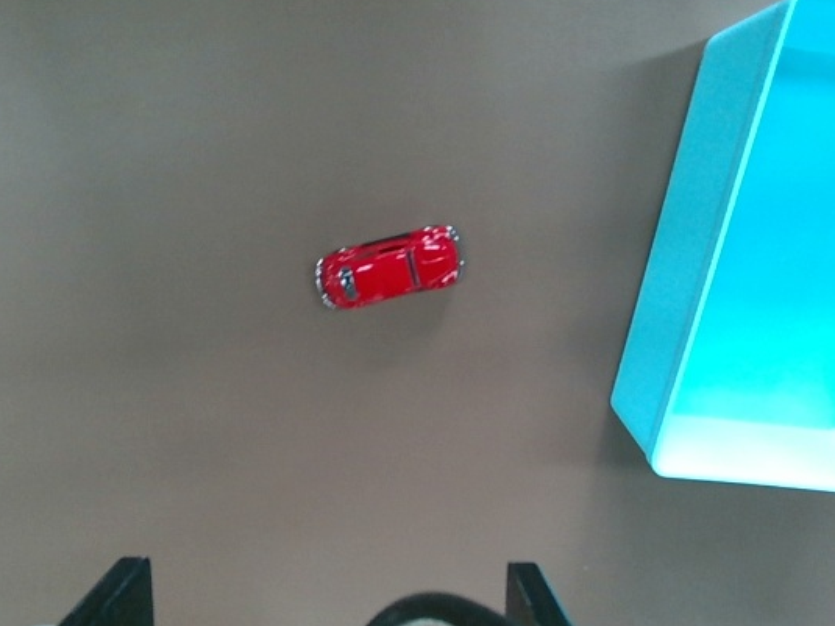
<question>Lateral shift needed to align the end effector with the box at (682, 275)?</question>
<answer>Right: 20.7 centimeters</answer>
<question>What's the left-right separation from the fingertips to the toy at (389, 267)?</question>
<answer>Right: 2.3 centimeters</answer>
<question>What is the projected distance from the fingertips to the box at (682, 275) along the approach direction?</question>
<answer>Around 22.3 centimeters</answer>
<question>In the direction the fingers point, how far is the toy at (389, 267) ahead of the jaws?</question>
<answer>Around 22.9 centimeters</answer>
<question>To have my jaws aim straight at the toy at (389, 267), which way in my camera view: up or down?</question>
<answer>Up</answer>
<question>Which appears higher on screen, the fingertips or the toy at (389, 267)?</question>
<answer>The toy at (389, 267)</answer>
